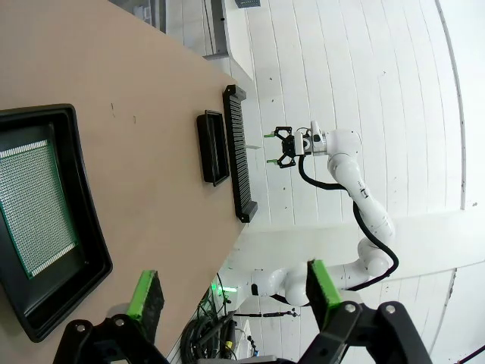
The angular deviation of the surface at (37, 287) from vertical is 89 deg.
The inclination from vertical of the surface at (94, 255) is 9 deg.
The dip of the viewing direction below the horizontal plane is 13 deg.
